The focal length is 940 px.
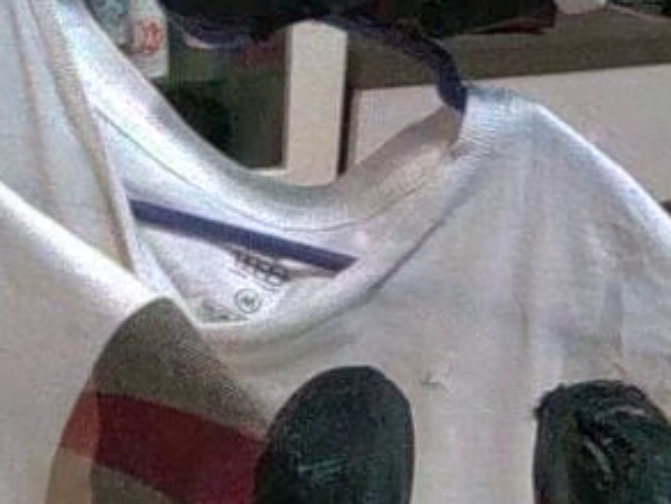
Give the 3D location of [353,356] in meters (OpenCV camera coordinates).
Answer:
(0.007, 0.035, 0.315)

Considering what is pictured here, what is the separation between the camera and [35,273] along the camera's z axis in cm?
19.5

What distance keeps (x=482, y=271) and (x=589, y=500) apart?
23.3 cm

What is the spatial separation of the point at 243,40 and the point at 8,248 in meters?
0.102

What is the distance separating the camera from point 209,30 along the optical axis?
27.0 centimetres

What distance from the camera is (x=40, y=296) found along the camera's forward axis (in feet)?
0.641

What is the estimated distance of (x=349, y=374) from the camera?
9.4 centimetres

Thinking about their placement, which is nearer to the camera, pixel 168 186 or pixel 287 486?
pixel 287 486

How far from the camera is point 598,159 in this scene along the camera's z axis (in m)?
0.281

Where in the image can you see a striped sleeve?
(145, 479)

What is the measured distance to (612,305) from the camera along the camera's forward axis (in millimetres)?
296

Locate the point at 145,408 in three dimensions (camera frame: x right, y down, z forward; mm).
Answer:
(-38, 31, 187)

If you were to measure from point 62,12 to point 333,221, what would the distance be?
0.105 metres

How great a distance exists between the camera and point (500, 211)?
297mm

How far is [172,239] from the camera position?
0.318m

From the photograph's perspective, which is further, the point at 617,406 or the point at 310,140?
the point at 310,140

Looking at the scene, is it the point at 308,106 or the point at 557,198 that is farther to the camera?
the point at 308,106

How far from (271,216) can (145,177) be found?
4.3 cm
